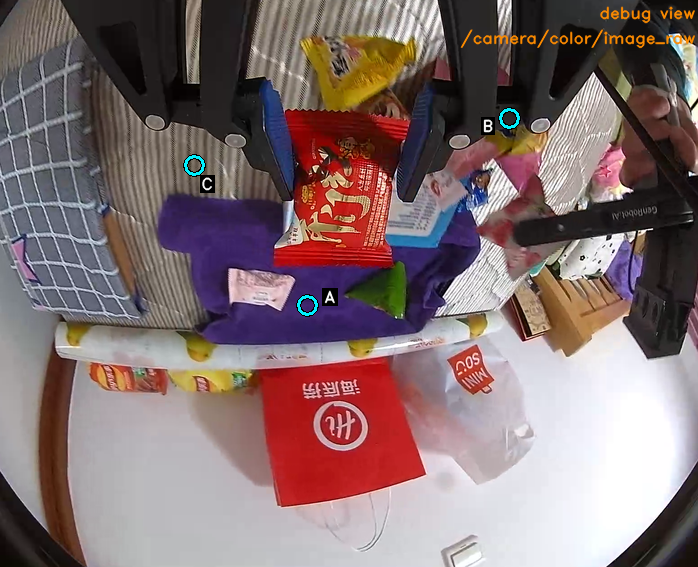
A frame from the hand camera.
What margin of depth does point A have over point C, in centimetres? 18.2 cm
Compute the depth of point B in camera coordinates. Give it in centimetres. 6.4 cm
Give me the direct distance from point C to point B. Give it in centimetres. 24.6 cm
